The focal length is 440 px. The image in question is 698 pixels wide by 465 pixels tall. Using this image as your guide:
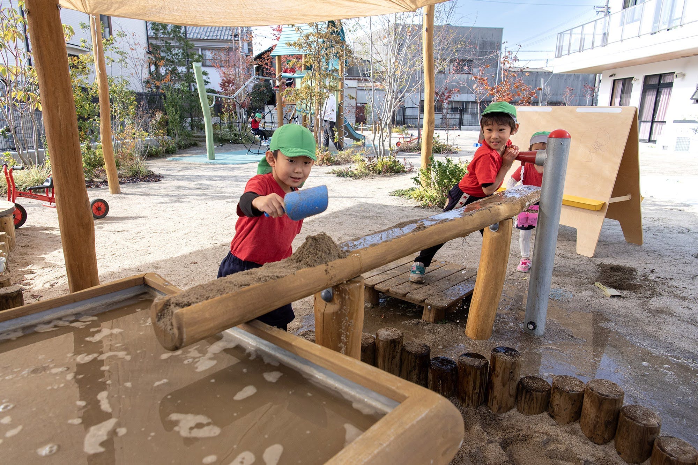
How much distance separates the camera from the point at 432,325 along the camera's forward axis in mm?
2963

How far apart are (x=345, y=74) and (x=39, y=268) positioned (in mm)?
11870

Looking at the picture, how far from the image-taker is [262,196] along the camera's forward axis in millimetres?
1729

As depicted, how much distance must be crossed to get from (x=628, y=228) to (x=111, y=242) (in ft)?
18.4

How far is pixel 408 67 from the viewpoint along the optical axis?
1109cm

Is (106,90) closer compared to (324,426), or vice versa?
(324,426)

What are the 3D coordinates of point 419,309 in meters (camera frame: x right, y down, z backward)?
(0.52, 0.57, -3.30)

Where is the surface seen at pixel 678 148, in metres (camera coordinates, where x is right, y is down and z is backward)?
(10.53, -2.68, -14.12)

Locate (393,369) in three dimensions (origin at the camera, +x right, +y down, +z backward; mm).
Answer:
(212, 660, -2123)

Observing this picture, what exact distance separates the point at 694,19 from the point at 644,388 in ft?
47.5

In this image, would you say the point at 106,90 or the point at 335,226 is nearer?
the point at 335,226

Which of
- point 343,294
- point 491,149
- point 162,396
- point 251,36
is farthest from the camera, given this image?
point 251,36

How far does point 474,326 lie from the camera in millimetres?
2742

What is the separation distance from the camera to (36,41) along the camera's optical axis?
2.15m

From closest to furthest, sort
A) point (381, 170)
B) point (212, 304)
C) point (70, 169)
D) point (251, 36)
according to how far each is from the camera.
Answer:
point (212, 304) < point (70, 169) < point (381, 170) < point (251, 36)

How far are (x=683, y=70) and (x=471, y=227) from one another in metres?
16.5

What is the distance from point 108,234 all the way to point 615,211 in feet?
18.9

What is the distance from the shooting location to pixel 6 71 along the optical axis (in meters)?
7.02

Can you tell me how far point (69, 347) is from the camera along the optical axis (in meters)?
1.48

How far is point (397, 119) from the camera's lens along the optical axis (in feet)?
86.7

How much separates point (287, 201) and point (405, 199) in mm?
5840

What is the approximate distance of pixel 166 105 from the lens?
14625mm

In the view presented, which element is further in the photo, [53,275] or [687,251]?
[687,251]
